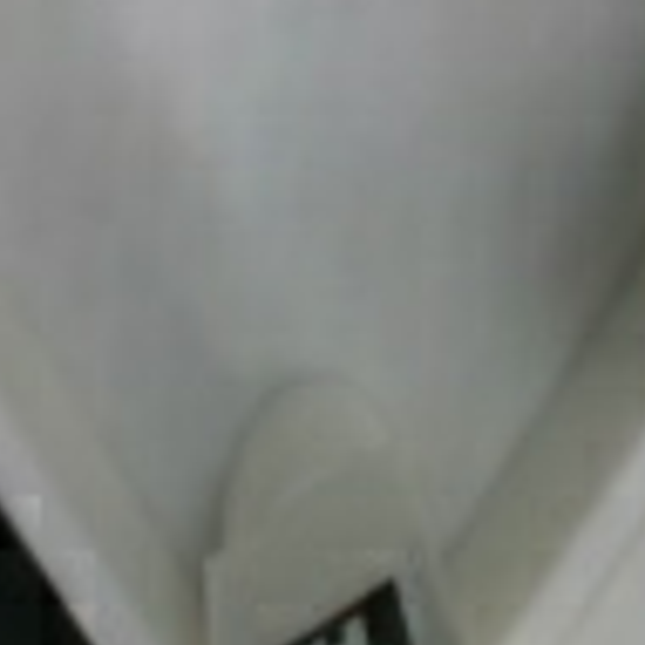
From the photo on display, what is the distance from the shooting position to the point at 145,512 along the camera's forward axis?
18.4 centimetres

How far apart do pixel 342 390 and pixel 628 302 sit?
0.050 metres

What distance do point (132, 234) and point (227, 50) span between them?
23 mm

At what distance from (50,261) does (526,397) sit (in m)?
0.083

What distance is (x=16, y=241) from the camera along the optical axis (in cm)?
17.4

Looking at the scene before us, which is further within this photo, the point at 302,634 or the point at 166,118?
the point at 166,118

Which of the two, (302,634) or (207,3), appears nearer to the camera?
(302,634)

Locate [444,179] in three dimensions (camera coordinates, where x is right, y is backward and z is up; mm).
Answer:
(21, -182, 14)

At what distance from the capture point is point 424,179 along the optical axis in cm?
18.1

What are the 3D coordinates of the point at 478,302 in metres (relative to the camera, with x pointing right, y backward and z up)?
(0.027, -0.186, 0.002)

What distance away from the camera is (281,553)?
15.3cm

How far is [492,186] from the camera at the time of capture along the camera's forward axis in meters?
0.183

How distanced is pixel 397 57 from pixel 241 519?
0.050m

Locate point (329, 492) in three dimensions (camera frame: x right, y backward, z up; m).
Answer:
(0.001, -0.158, -0.014)

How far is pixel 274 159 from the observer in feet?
0.582

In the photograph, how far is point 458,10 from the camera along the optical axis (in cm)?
17.7

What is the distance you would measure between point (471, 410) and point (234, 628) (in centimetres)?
6.0

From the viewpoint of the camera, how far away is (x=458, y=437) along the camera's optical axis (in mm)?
190

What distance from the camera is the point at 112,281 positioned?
177mm
